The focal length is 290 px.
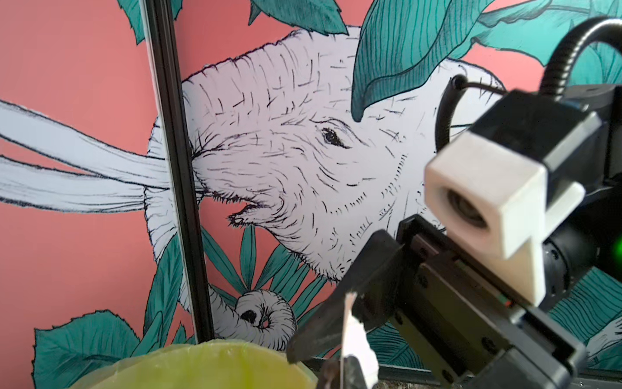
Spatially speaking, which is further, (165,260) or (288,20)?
(165,260)

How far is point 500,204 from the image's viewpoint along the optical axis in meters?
0.08

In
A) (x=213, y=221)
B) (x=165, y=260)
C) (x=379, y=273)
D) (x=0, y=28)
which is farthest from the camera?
(x=213, y=221)

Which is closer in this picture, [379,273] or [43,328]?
[379,273]

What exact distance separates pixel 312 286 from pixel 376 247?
1.779ft

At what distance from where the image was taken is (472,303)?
12.6 cm

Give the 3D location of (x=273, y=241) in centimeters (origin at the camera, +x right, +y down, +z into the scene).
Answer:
(-8.0, 9.8, 66.0)

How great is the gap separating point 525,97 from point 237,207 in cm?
61.1

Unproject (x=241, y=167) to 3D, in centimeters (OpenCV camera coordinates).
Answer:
(-14.3, -5.2, 62.9)

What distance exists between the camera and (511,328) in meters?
0.12

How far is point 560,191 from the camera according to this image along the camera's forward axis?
87mm

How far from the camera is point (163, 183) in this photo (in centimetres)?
62.1

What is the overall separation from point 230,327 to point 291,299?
0.626 feet

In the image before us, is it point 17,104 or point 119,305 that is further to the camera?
point 119,305

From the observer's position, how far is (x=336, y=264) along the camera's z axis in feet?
2.10

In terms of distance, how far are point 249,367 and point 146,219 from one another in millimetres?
383

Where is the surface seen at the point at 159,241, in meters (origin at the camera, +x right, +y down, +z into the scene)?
(-0.302, 0.090, 0.616)

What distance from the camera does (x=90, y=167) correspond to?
0.48 meters

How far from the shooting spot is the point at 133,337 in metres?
0.56

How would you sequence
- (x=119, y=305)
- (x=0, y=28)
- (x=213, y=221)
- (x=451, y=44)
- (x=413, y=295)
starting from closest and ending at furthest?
(x=413, y=295) → (x=0, y=28) → (x=451, y=44) → (x=119, y=305) → (x=213, y=221)

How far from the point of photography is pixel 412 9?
0.47 metres

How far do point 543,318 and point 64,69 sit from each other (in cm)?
58.2

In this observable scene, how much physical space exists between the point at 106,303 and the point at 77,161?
0.711 ft
